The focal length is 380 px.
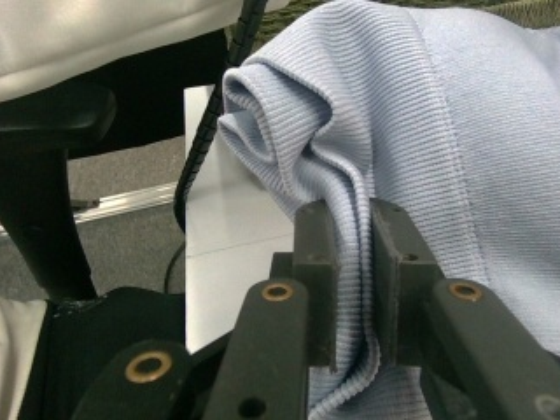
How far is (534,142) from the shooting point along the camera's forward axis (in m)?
0.12

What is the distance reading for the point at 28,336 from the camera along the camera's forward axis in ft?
1.10

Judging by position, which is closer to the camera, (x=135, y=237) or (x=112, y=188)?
(x=135, y=237)

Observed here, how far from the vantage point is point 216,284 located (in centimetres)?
26.7

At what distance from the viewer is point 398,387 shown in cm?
9.6

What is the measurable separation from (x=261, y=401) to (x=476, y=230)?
9.9cm

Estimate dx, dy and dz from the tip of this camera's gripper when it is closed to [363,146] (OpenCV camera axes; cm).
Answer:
(0.9, -2.8, 1.3)

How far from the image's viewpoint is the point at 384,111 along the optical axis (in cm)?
12.2

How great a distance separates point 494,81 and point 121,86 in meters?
1.17

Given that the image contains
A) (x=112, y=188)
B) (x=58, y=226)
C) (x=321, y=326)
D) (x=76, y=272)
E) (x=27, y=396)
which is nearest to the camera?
(x=321, y=326)

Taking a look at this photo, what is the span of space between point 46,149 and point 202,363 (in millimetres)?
342

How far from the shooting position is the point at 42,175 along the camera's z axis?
39.7cm

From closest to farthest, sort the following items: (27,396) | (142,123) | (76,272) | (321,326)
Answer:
(321,326), (27,396), (76,272), (142,123)

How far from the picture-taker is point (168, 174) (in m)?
1.43

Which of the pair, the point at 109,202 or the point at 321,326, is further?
the point at 109,202

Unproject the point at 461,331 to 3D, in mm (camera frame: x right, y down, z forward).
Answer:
(29, 20, 59)

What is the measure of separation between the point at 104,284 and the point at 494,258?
1174 millimetres

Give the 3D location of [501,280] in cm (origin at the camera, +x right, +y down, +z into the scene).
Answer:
(7.5, 2.4, 12.2)

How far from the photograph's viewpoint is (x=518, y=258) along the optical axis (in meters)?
0.12

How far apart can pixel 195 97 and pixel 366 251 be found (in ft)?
1.29

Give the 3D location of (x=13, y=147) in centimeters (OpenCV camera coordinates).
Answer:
(-22.3, -5.2, 33.7)

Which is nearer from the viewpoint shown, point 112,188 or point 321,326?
point 321,326

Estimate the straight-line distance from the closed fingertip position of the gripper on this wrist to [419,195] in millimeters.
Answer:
27

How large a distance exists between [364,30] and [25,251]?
46.9 centimetres

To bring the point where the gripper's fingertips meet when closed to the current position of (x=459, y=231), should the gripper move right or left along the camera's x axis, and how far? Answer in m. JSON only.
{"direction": "right", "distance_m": 0.037}

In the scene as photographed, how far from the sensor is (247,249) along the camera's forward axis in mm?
284

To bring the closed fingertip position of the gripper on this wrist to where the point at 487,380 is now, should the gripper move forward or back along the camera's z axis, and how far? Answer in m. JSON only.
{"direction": "back", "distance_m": 0.061}
